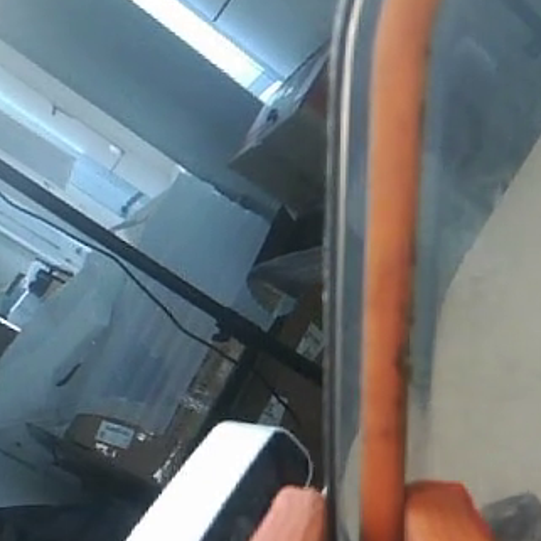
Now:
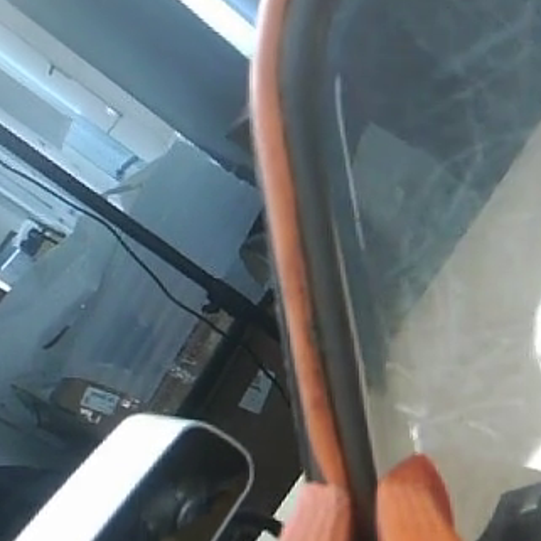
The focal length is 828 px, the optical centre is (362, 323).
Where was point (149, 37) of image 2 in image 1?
[148, 75]
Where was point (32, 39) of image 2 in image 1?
[34, 82]
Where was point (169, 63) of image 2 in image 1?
[169, 98]
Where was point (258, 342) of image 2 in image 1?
[269, 369]
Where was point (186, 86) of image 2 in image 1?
[187, 121]
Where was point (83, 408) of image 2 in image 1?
[98, 443]
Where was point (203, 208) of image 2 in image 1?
[209, 238]
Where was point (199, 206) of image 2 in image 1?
[205, 237]
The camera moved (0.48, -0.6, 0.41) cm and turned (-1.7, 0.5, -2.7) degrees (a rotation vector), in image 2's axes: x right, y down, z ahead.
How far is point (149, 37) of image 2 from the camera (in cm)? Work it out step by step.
Same point in image 1: (148, 75)
Lens distortion: small
Without the rotation = (148, 75) rotated by (1.7, -0.5, 2.7) degrees = (151, 37)
Parallax in x = 151 - 149 = 2 px, too small to triangulate
Depth by eye ≈ 268.0 cm
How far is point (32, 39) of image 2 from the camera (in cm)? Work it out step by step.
Same point in image 1: (34, 82)
Lens distortion: small
Without the rotation = (34, 82) rotated by (1.7, -0.5, 2.7) degrees = (35, 39)
Parallax in x = 35 - 32 = 3 px, too small to triangulate
Depth by eye ≈ 338.1 cm
